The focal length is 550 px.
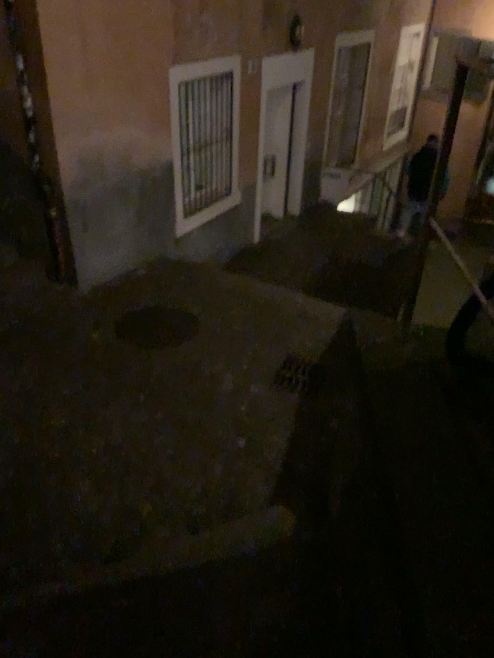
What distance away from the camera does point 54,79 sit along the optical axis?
14.5ft

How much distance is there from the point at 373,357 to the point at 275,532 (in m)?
1.22

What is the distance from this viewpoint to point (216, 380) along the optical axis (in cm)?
418

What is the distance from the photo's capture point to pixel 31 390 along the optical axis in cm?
395

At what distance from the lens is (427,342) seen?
76.0 inches

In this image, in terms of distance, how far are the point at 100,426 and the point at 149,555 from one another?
1.17m

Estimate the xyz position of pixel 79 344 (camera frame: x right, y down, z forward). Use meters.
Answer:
(-1.37, 0.19, 4.52)

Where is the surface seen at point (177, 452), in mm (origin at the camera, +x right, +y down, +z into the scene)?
(-432, 824, 3463)

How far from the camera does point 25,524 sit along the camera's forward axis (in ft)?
9.59

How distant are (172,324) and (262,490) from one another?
2.14 metres

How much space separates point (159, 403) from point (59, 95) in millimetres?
2692

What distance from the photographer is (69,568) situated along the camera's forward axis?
2.63 metres

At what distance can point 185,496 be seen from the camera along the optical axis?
3.13 meters

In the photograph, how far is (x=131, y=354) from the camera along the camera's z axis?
442cm

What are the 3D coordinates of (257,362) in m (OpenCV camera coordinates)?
(0.09, 0.33, 4.43)

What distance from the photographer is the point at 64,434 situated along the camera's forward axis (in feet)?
11.7
